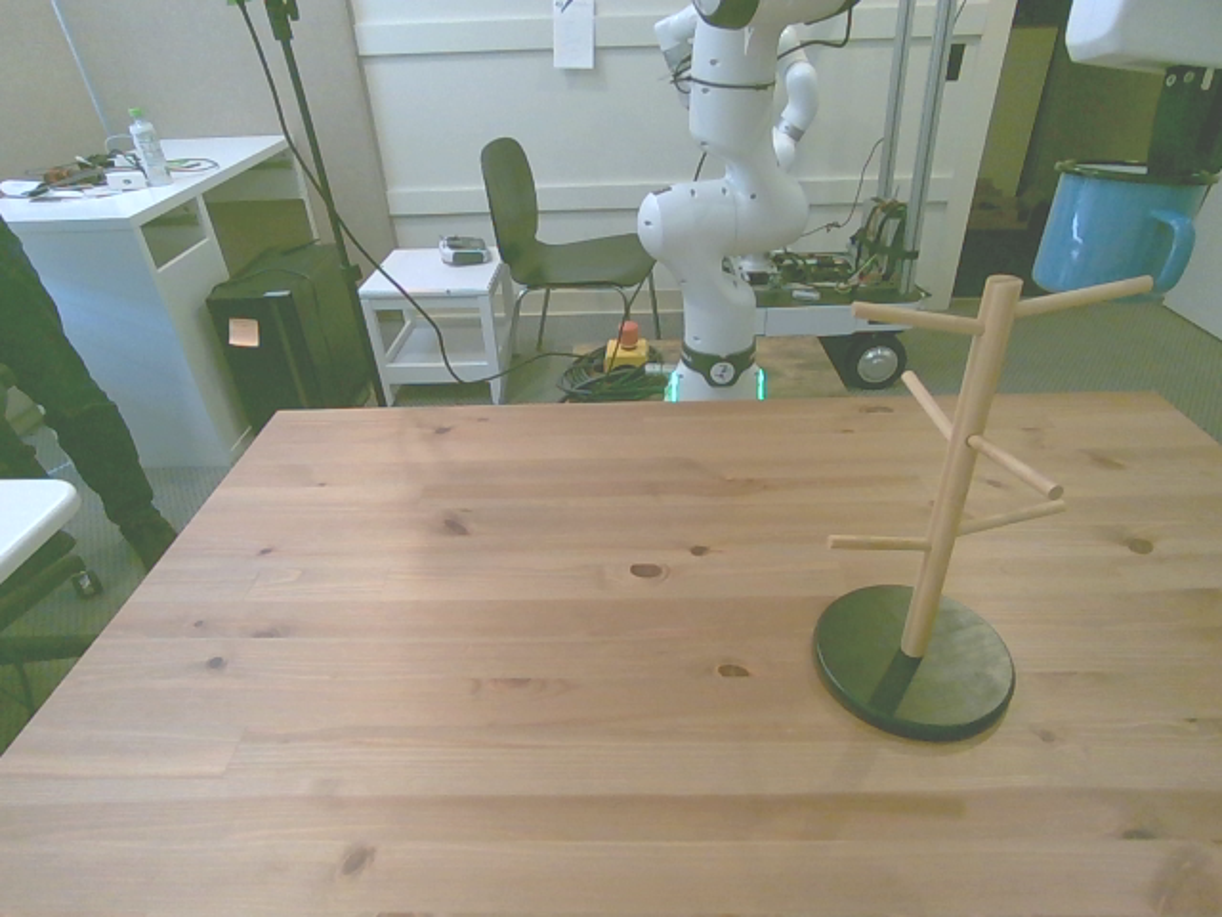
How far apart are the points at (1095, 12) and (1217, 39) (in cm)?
7.8
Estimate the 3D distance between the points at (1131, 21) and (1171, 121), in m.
0.08
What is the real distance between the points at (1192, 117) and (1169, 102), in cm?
1.9
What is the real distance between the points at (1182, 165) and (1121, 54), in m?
0.09
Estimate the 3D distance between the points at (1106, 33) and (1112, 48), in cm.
1.0
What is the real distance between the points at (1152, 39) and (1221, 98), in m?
0.07
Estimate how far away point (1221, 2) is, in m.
0.43
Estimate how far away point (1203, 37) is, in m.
0.43
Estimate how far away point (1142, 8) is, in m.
0.42
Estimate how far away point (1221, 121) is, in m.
0.46
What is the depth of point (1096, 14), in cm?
43.0
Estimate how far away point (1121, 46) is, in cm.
42.8
